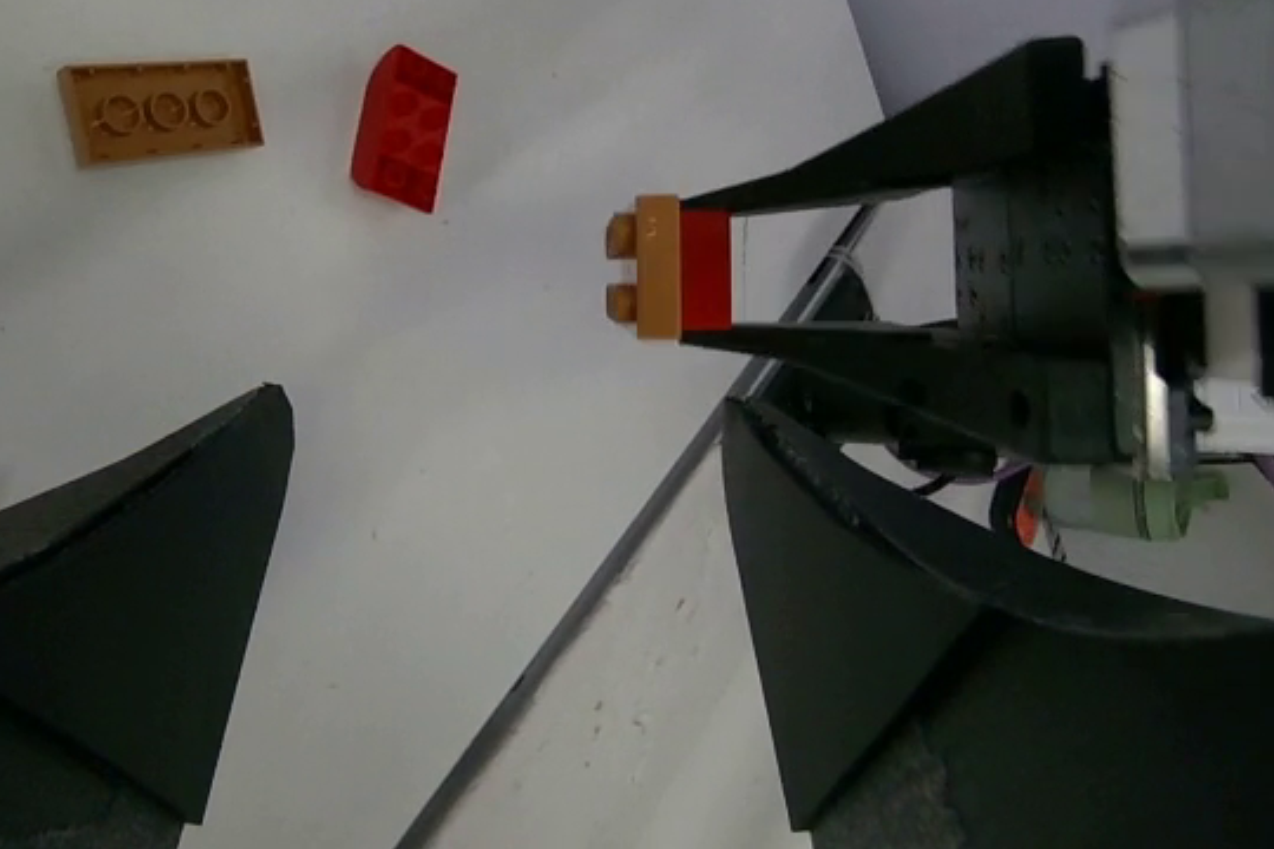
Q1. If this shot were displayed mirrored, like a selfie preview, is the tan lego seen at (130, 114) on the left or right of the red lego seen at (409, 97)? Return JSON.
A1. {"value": "right"}

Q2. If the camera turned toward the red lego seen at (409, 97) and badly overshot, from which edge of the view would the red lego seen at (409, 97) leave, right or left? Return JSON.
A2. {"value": "right"}

